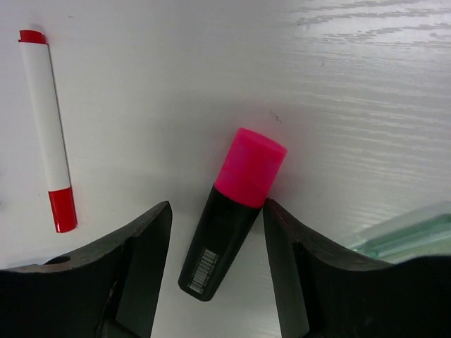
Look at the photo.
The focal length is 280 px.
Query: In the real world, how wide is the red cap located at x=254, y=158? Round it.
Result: approximately 1 inch
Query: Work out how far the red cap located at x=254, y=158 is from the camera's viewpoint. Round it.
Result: approximately 5 inches
